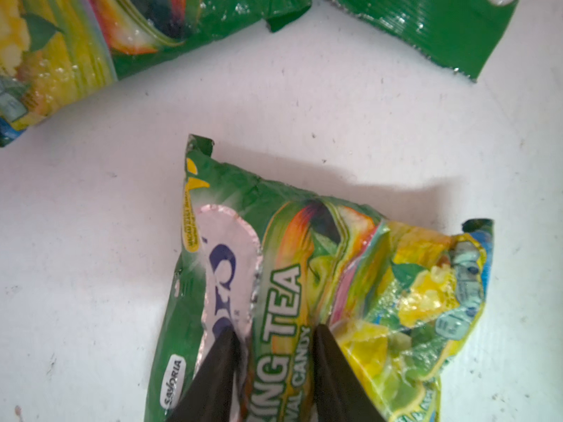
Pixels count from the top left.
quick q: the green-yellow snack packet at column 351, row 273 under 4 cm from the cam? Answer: No.
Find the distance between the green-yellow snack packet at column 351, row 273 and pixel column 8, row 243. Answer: 16.4 cm or so.
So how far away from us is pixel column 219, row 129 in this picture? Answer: 10.8 cm or so.
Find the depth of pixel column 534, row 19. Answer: I'd say 11.0 cm.
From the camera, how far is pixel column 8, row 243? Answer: About 11.2 cm.
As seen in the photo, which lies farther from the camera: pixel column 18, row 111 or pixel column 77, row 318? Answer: Pixel column 77, row 318 is further.
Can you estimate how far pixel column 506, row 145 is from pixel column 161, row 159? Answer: Close to 16.3 cm.
